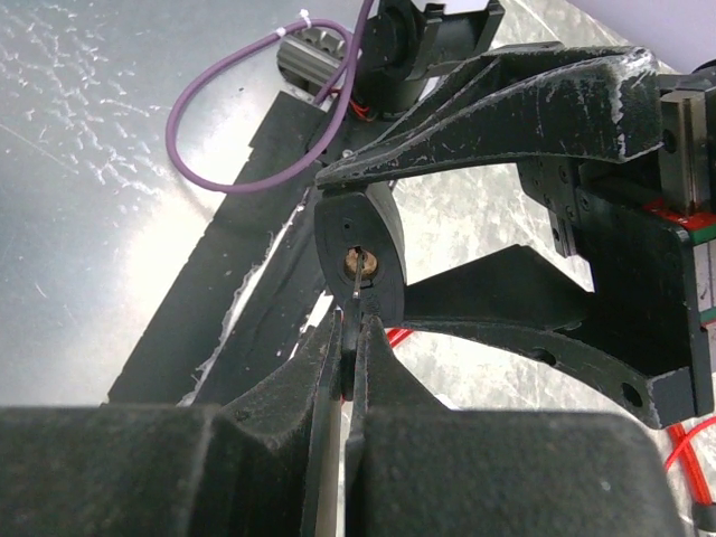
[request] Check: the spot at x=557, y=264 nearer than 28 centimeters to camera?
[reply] no
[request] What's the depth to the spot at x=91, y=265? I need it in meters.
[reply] 0.366 meters
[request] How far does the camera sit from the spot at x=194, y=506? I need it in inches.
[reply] 1.2 inches
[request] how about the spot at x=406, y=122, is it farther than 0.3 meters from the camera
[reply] no
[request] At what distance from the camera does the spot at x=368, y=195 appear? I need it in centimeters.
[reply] 17.3 centimeters
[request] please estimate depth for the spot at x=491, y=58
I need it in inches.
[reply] 6.7 inches
